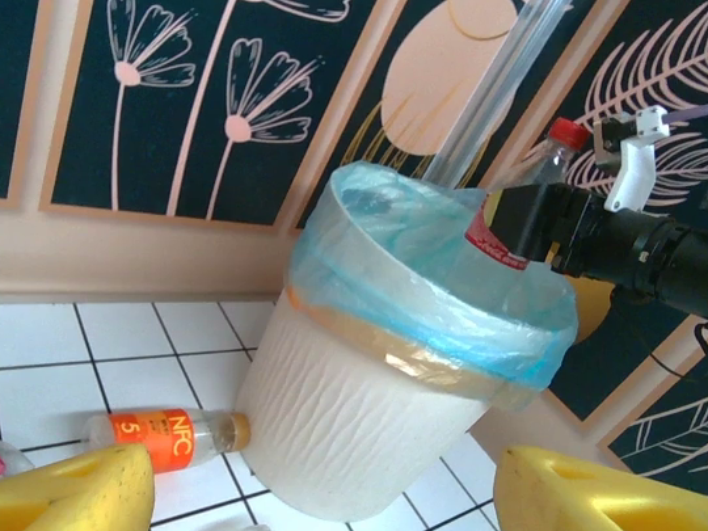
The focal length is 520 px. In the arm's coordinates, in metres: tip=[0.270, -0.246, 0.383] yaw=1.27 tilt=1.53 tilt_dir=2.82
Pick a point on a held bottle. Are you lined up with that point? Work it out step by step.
Held bottle: at (561, 140)
Where the gripper would land, going straight down: below the image
Error right in the image ≈ 0.193 m
Error up in the image ≈ 0.368 m
Image right, in the arm's axes = (cos(yaw), sin(yaw)) = (cos(1.27), sin(1.27)) = (0.296, 0.955)
Image up, in the arm's axes = (-sin(yaw), cos(yaw)) = (-0.955, 0.296)
Move = error right × image right + error up × image up = 0.193 × (0.296, 0.955) + 0.368 × (-0.955, 0.296) = (-0.294, 0.293) m
Target = tip + move = (0.270, -0.246) + (-0.294, 0.293) = (-0.024, 0.047) m
Length of the move = √((-0.294)² + 0.293²) = 0.415 m
Lined up (within 0.02 m)? 0.415 ≥ 0.02, so no
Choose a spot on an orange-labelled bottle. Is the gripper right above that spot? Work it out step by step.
Orange-labelled bottle: at (168, 435)
Where the gripper would land, going straight down: below the image
Error right in the image ≈ -0.006 m
Error up in the image ≈ 0.278 m
Image right, in the arm's axes = (cos(yaw), sin(yaw)) = (cos(1.27), sin(1.27)) = (0.296, 0.955)
Image up, in the arm's axes = (-sin(yaw), cos(yaw)) = (-0.955, 0.296)
Move = error right × image right + error up × image up = -0.006 × (0.296, 0.955) + 0.278 × (-0.955, 0.296) = (-0.267, 0.077) m
Target = tip + move = (0.270, -0.246) + (-0.267, 0.077) = (0.003, -0.169) m
Length of the move = √((-0.267)² + 0.077²) = 0.278 m
Lined up (within 0.02 m)? 0.278 ≥ 0.02, so no
